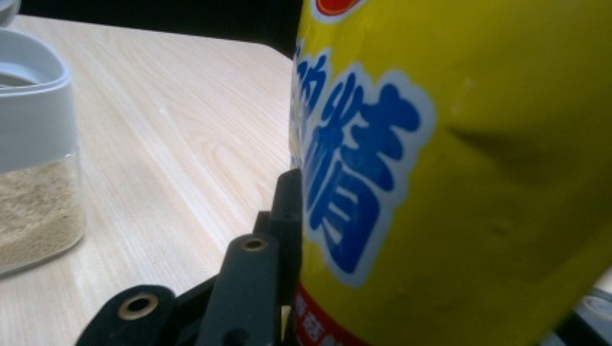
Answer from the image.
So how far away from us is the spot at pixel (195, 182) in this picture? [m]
about 0.268 metres
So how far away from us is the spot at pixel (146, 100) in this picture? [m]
about 0.351 metres
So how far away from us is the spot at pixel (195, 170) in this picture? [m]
about 0.280 metres
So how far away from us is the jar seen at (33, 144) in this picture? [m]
about 0.134 metres
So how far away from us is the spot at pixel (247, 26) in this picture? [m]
about 1.098 metres
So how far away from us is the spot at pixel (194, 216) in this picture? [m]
about 0.236 metres
